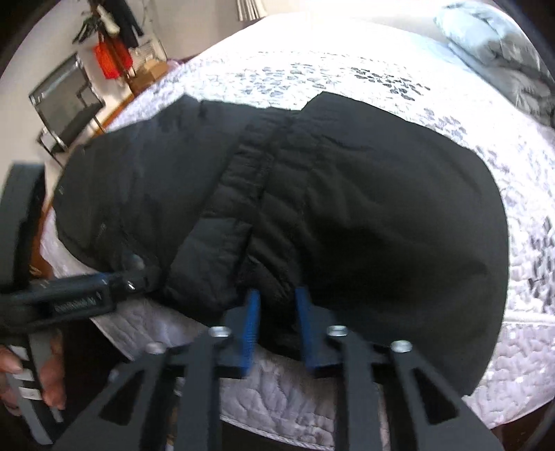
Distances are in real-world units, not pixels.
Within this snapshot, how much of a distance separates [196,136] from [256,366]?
216mm

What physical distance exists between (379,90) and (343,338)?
0.411 metres

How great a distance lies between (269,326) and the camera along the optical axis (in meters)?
0.129

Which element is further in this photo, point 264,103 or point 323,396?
point 264,103

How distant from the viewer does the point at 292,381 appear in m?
0.134

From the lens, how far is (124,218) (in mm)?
170

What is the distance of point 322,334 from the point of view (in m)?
0.075

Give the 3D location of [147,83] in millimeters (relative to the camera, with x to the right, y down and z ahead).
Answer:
(-1225, -1440, 1343)

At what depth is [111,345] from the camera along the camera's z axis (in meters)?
0.159

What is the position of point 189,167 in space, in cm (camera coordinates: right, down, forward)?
(-8.0, -6.2, 17.4)

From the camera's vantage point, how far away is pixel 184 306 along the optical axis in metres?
0.146

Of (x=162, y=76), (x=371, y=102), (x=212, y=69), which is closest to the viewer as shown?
(x=371, y=102)

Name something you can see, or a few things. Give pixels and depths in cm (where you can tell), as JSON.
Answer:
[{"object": "pants", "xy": [312, 207]}, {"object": "quilted white bedspread", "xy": [347, 76], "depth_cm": 32.5}, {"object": "glass table", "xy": [66, 103]}]

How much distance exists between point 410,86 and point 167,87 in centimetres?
60.6

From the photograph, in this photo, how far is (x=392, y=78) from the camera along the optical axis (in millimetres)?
320

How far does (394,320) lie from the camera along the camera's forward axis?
10.6 centimetres

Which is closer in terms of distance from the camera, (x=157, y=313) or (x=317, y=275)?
(x=317, y=275)

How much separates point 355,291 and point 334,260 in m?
0.023
